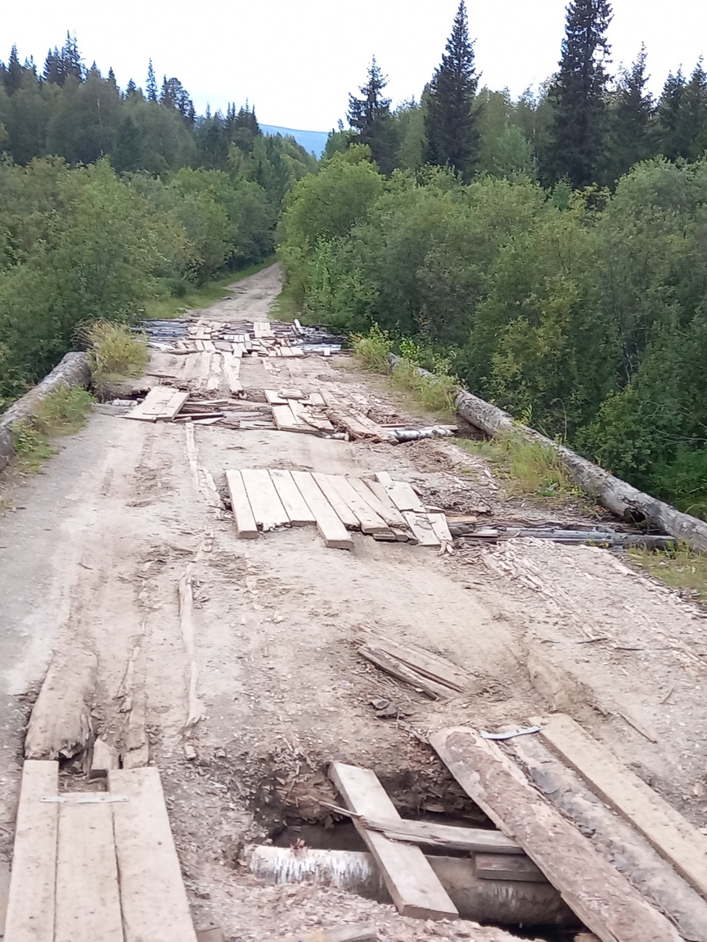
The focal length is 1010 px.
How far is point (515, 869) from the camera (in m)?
3.871
